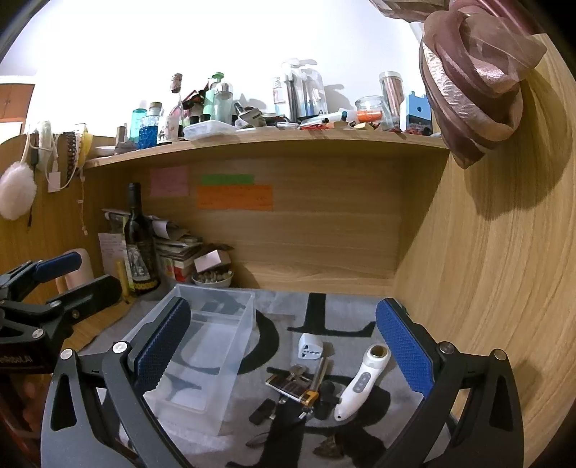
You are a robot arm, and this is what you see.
(1) Let me check the distance from the spot at pixel (397, 145) to the spot at pixel (91, 244). Report lengths in inches.
Solution: 27.8
(2) The spot at pixel (331, 410) to the spot at pixel (125, 229), how far? Report lengths in inches.
Solution: 20.4
(3) Need depth of the spot at pixel (331, 410) from the camera. Report lengths in inches.
Solution: 8.5
